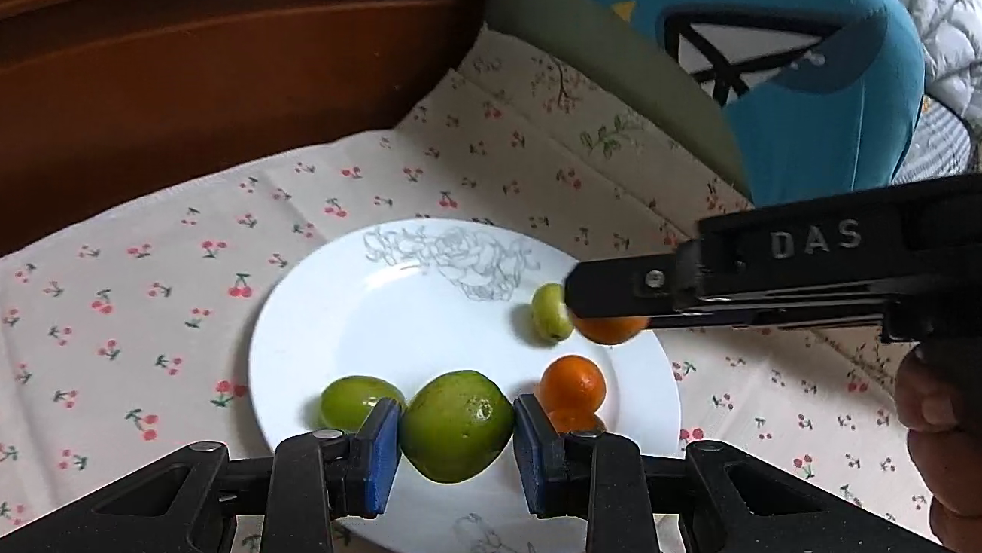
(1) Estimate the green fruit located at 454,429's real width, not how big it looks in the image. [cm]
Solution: That'd be about 3.0cm.
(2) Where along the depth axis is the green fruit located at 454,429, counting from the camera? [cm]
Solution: 13.8cm or so.
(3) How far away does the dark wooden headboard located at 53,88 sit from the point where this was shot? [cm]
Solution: 25.4cm, roughly.
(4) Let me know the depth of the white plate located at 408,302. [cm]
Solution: It's about 29.0cm away.
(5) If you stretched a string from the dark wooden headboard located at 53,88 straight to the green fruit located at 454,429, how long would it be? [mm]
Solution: Roughly 306mm.
